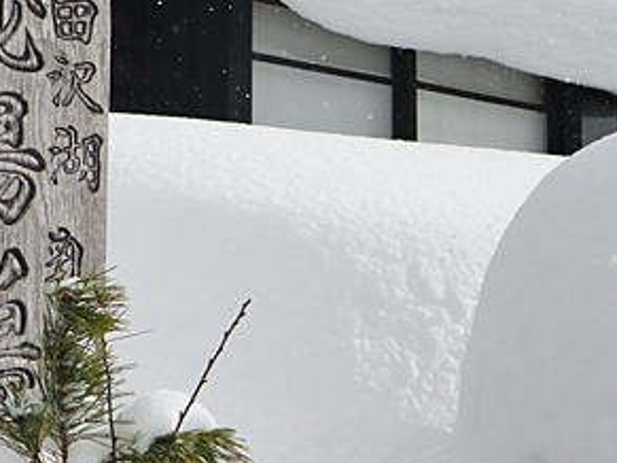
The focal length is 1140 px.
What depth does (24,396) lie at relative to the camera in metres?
2.07

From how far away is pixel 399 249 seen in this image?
482 centimetres

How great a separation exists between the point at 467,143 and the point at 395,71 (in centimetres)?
72

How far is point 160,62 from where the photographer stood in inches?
237

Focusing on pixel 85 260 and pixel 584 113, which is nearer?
pixel 85 260

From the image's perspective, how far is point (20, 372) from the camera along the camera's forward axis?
2417mm

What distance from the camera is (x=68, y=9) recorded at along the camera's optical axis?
2.51 m

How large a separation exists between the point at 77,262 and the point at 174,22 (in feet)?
12.2

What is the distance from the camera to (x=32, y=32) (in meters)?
2.47

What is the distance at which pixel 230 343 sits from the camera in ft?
14.7

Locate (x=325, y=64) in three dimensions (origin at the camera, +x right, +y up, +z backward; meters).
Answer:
(0.10, 0.95, -6.49)

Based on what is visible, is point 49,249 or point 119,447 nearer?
point 119,447

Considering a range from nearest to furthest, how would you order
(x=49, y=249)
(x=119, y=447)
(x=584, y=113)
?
(x=119, y=447) < (x=49, y=249) < (x=584, y=113)

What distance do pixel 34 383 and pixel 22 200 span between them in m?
0.38

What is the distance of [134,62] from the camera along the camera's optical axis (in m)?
6.01

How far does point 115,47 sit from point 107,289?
4.04m

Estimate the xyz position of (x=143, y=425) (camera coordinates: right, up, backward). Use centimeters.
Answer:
(-29, -34, -206)

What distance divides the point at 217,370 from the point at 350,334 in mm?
546

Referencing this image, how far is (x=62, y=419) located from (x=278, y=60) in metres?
4.45

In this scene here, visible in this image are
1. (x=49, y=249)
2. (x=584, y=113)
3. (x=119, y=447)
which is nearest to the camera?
(x=119, y=447)

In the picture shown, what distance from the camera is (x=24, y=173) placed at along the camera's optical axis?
2.46 meters

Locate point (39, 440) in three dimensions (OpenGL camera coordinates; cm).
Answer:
(-46, -35, -201)
